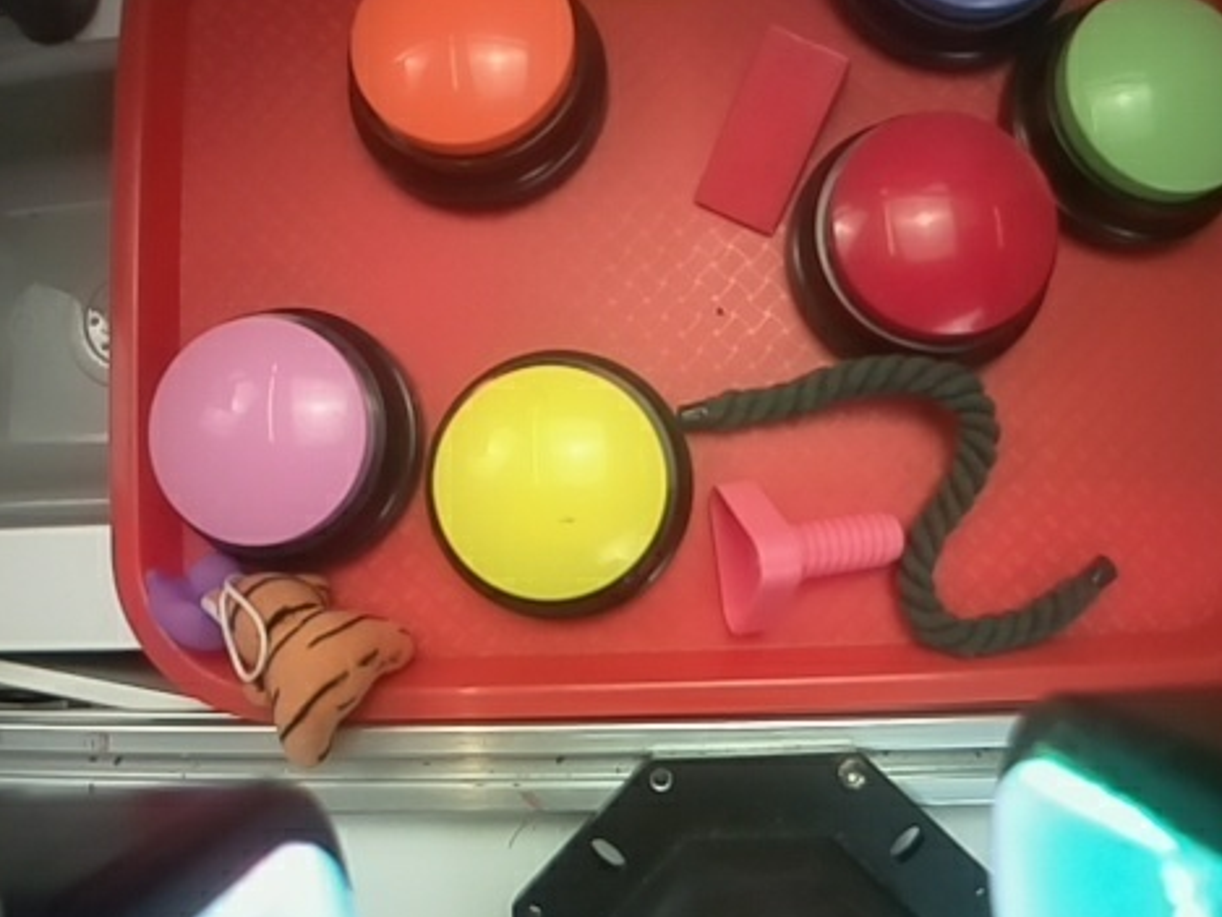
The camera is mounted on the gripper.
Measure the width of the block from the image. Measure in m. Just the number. 0.03
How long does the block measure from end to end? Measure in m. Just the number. 0.06
